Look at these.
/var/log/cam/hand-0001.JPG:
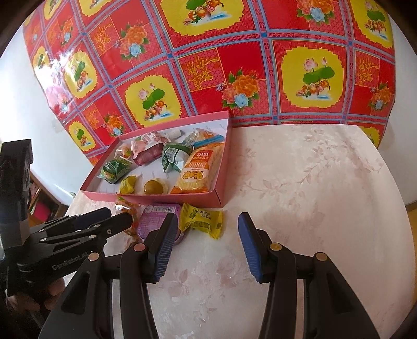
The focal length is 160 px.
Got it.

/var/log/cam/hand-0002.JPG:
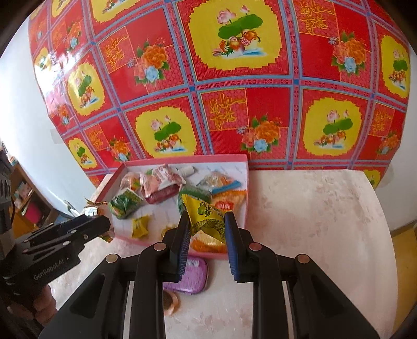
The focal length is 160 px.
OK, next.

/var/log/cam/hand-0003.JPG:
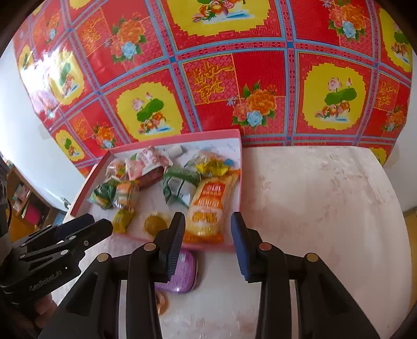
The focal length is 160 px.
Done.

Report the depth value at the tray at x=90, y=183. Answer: 0.250 m
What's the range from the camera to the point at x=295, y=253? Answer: 0.129 m
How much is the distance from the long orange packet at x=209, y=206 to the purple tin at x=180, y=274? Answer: 0.075 m
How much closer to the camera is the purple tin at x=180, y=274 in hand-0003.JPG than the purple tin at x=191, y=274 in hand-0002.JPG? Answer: 0.026 m
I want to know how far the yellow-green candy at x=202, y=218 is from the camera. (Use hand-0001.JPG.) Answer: 0.152 m
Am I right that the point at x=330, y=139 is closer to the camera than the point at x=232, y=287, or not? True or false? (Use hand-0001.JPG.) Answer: false
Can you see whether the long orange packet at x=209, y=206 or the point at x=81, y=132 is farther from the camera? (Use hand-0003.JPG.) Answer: the point at x=81, y=132
